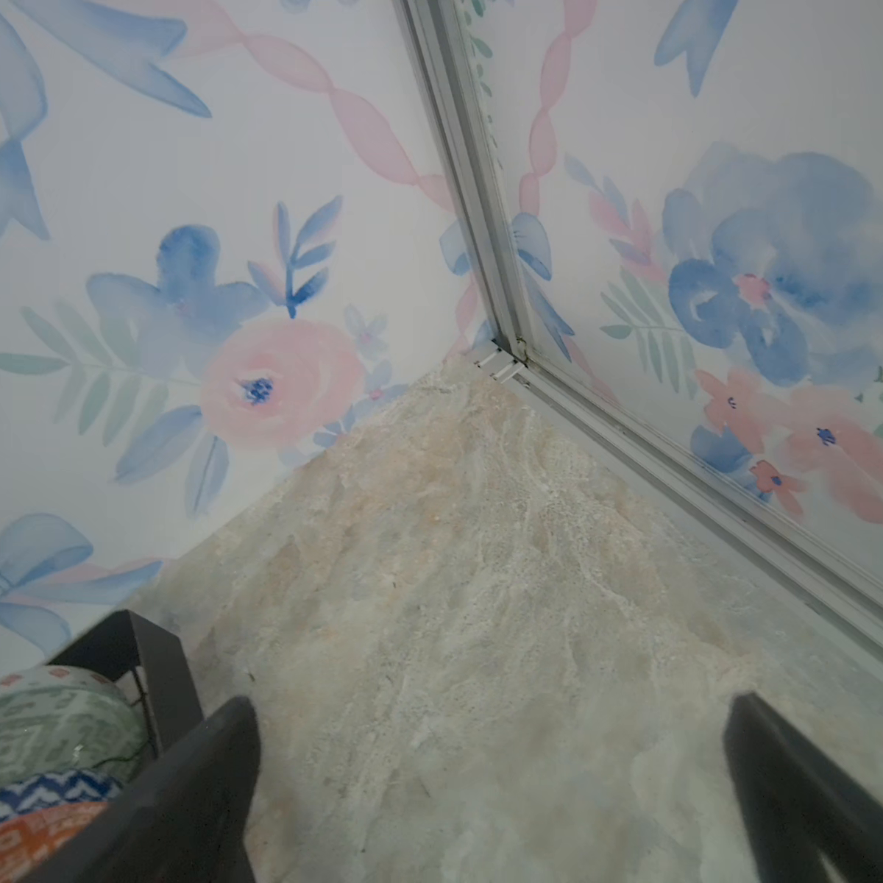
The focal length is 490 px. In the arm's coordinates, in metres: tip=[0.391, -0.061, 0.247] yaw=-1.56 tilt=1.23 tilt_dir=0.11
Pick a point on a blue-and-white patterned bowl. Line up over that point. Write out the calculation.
Blue-and-white patterned bowl: pixel (76, 786)
Where the gripper would land: (606, 855)
Offset right in the picture ≈ -0.278 m
Offset up in the picture ≈ 0.030 m
Picture right, in the arm's axes = (cos(yaw), sin(yaw)) = (cos(-1.56), sin(-1.56)) = (0.011, -1.000)
Picture up, in the arm's axes = (-sin(yaw), cos(yaw)) = (1.000, 0.011)
Move = offset right · picture right + offset up · picture up = -0.278 · (0.011, -1.000) + 0.030 · (1.000, 0.011) = (0.027, 0.278) m
New position = tip + move = (0.391, -0.061) + (0.027, 0.278) = (0.418, 0.217) m
Distance to move = √(0.027² + 0.278²) = 0.279 m
Lined up before the move (within 0.02 m)? 0.279 ≥ 0.02, so no
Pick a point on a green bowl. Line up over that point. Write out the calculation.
Green bowl: pixel (57, 728)
Where the gripper would land: (606, 855)
Offset right in the picture ≈ -0.365 m
Offset up in the picture ≈ 0.073 m
Picture right, in the arm's axes = (cos(yaw), sin(yaw)) = (cos(-1.56), sin(-1.56)) = (0.011, -1.000)
Picture up, in the arm's axes = (-sin(yaw), cos(yaw)) = (1.000, 0.011)
Move = offset right · picture right + offset up · picture up = -0.365 · (0.011, -1.000) + 0.073 · (1.000, 0.011) = (0.069, 0.366) m
New position = tip + move = (0.391, -0.061) + (0.069, 0.366) = (0.460, 0.305) m
Distance to move = √(0.069² + 0.366²) = 0.372 m
Lined up before the move (within 0.02 m)? 0.372 ≥ 0.02, so no
